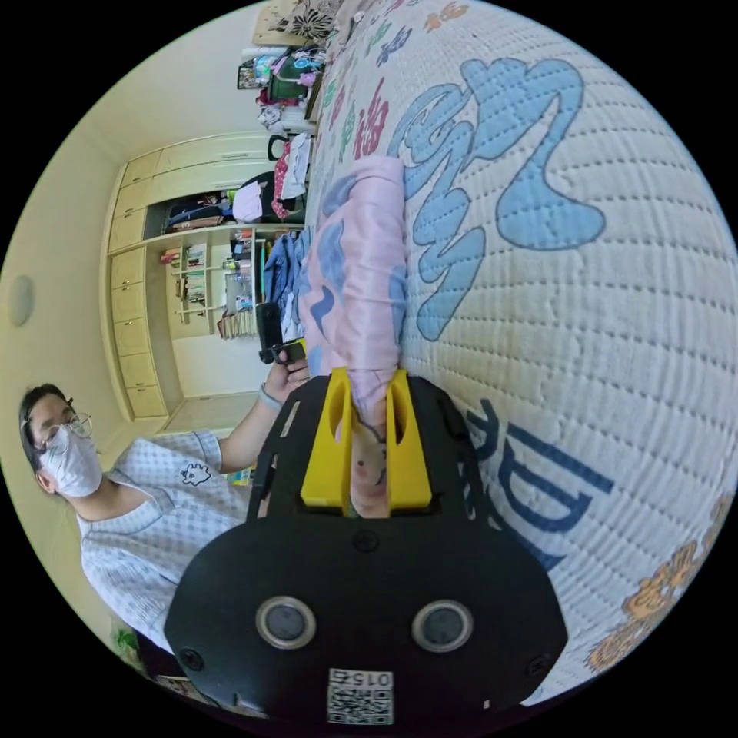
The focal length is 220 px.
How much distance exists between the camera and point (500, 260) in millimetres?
61

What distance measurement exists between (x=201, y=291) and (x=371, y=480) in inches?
114.84

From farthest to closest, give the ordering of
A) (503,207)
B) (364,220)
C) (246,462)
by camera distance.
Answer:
(246,462)
(364,220)
(503,207)

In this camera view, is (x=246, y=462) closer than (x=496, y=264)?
No

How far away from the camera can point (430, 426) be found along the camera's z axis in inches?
3.23

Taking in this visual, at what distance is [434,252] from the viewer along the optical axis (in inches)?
3.64

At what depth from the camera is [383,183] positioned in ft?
0.308

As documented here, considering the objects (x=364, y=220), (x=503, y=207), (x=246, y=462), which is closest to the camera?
(x=503, y=207)

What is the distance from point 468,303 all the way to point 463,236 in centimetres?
2.9

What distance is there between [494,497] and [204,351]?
9.784 feet

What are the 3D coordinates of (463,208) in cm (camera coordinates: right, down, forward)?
(3.9, -6.8, 6.9)

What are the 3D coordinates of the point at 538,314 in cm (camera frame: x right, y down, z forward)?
(5.1, -1.8, 5.2)

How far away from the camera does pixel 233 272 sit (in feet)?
6.289

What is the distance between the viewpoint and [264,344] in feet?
1.266

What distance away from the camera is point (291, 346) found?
34.7 centimetres

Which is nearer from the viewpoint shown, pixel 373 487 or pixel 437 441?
pixel 437 441

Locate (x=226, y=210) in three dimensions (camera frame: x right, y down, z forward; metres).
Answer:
(-1.341, -1.523, 1.398)

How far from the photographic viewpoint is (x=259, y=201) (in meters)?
1.122

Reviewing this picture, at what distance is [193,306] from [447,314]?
2.992 metres

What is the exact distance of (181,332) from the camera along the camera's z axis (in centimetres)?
206.2

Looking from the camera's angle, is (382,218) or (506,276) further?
(382,218)

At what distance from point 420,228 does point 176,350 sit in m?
3.144
